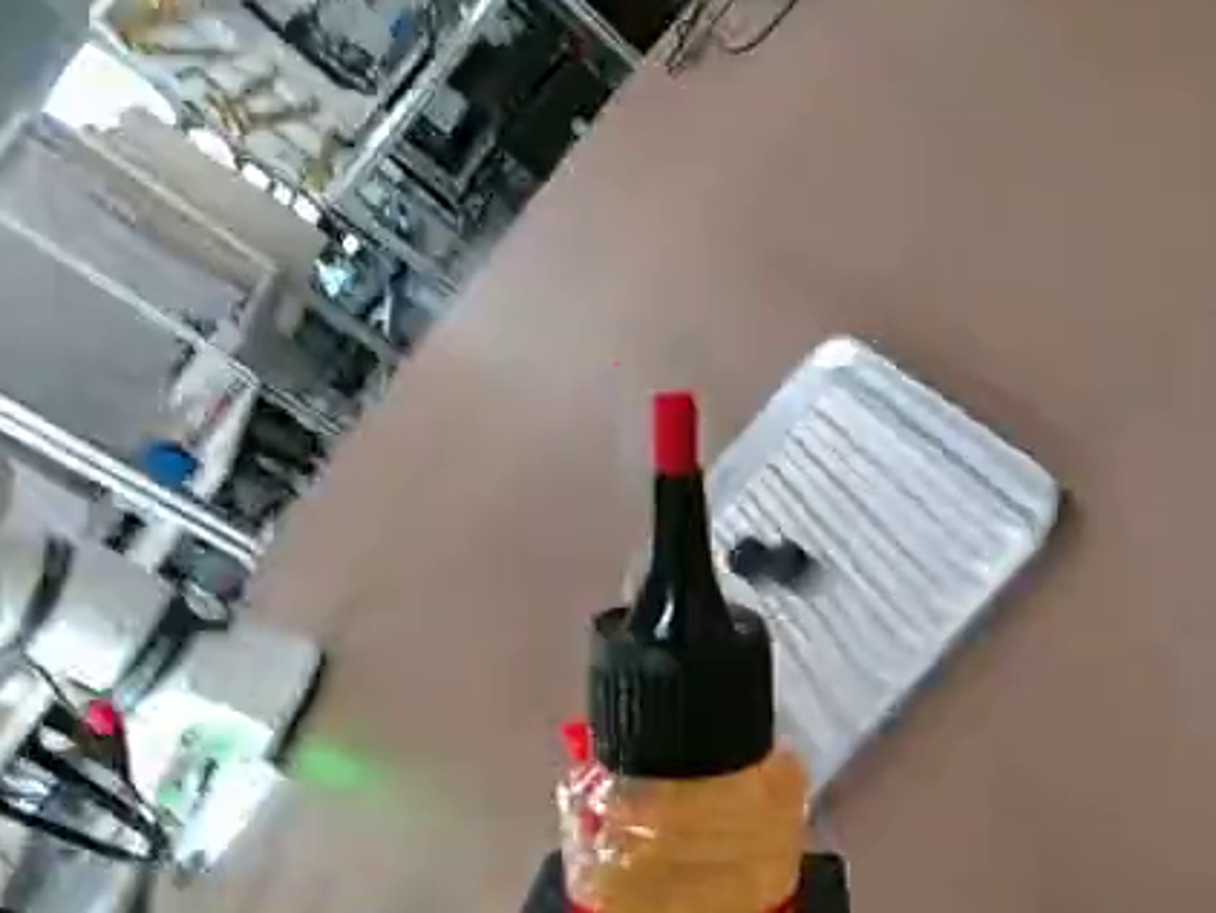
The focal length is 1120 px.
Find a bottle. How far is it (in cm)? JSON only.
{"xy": [684, 804], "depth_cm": 12.4}
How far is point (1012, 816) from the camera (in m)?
0.381
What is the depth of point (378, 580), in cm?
108.8
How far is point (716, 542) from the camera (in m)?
0.623
